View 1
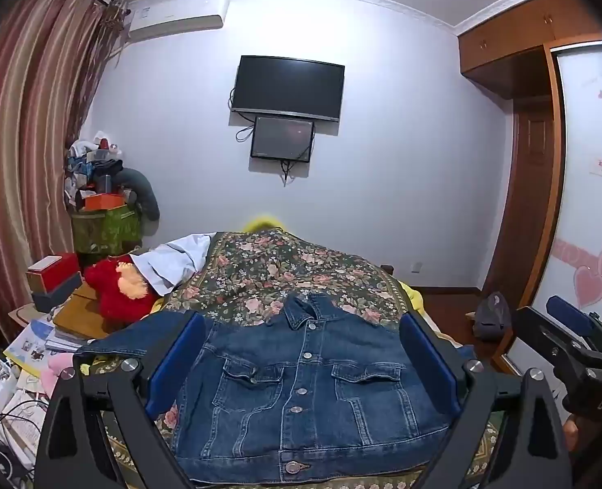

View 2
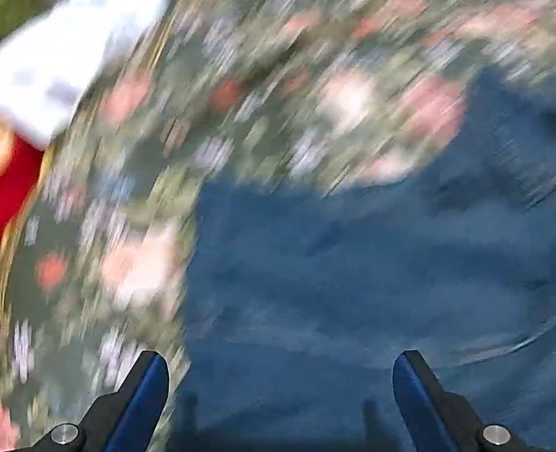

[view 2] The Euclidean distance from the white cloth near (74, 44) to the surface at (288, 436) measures 47.0cm.
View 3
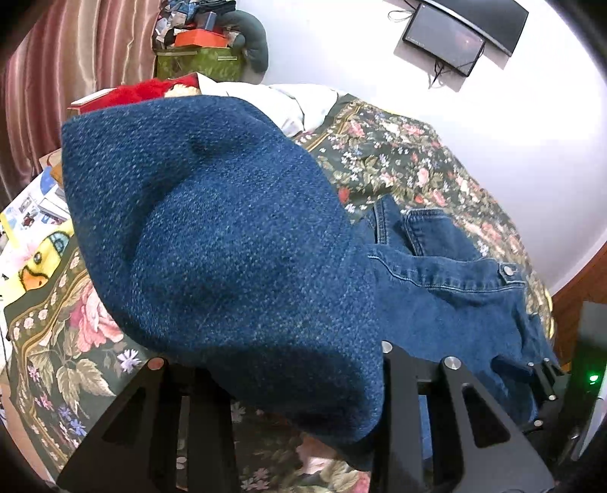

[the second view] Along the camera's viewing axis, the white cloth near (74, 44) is 38.6cm out.
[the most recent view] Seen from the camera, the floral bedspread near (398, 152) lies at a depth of 44.4cm.
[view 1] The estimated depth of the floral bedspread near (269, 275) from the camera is 89.5cm.
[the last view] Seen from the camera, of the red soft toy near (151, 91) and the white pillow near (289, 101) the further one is the white pillow.
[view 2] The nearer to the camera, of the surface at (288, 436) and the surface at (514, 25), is the surface at (288, 436).
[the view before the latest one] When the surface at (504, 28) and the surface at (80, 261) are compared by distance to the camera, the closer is the surface at (80, 261).
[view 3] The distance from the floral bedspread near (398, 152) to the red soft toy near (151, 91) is 50.8cm.
